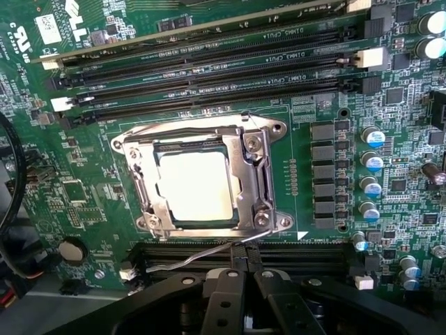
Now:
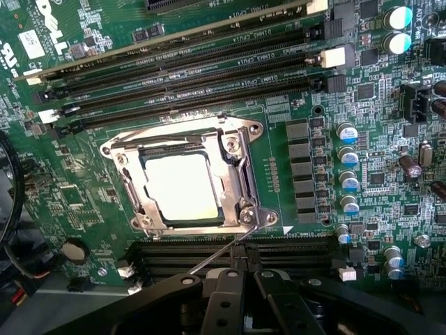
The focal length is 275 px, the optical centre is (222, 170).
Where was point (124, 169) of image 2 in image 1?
[135, 165]
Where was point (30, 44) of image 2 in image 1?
[46, 28]
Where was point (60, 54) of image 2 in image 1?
[78, 41]
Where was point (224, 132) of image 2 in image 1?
[245, 131]
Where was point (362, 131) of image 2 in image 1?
[388, 136]
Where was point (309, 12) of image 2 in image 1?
[350, 10]
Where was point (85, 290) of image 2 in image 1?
[79, 294]
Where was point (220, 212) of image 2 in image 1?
[235, 214]
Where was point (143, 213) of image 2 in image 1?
[152, 212]
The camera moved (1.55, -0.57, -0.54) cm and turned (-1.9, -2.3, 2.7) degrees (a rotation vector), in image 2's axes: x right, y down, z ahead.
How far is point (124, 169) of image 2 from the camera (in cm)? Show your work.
Match in image 1: (135, 165)
Lens distortion: small
Without the rotation = (135, 165) rotated by (1.9, 2.3, -2.7) degrees = (147, 160)
Parallax in x = 147 - 124 = 23 px
Pixels from centre = 147 - 222 = -75 px
Depth = (focal length · move right - pixels from centre · move ahead) / parallax = (275 · 1.55 - (-75) · (-0.54)) / 23 = (426.25 - 40.5) / 23 = 385.75 / 23 = 16.8 cm
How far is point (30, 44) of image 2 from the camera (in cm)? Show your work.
Match in image 1: (46, 28)
Lens distortion: small
Without the rotation = (46, 28) rotated by (1.9, 2.3, -2.7) degrees = (52, 28)
Parallax in x = 52 - 30 = 22 px
Pixels from centre = 52 - 222 = -170 px
Depth = (focal length · move right - pixels from centre · move ahead) / parallax = (275 · 1.55 - (-170) · (-0.54)) / 22 = (426.25 - 91.8) / 22 = 334.45 / 22 = 15.2 cm
